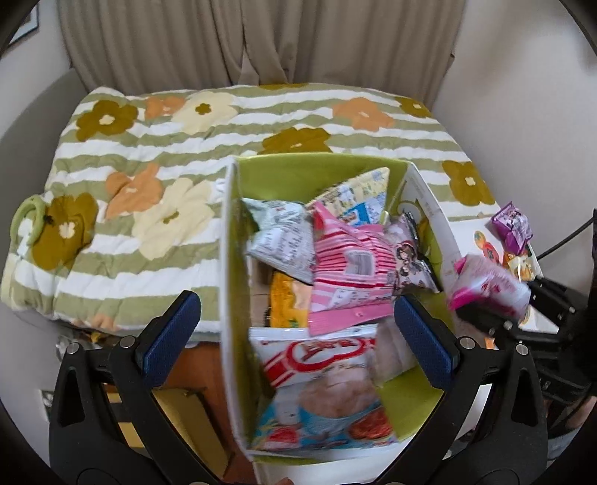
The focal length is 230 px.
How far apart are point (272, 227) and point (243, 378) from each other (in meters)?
0.144

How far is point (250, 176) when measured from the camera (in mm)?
266

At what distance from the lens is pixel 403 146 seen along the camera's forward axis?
819mm

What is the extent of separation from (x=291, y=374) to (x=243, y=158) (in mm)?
224

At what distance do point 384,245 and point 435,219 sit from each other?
0.093 metres

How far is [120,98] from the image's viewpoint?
0.700m

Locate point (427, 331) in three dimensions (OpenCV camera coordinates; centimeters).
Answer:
(5.1, 4.0, 7.3)

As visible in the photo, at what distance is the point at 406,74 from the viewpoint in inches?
41.86

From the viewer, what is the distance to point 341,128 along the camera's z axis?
2.709ft

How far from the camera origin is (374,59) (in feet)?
3.302

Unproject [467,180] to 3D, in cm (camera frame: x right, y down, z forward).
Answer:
(69.0, -19.8, 74.1)

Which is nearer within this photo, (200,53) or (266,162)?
(266,162)

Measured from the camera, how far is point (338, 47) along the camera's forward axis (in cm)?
90.3

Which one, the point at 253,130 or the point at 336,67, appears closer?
the point at 253,130

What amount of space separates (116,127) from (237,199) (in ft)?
2.755

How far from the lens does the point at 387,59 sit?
996 mm

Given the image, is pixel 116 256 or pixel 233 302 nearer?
pixel 233 302

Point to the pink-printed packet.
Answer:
(489, 287)
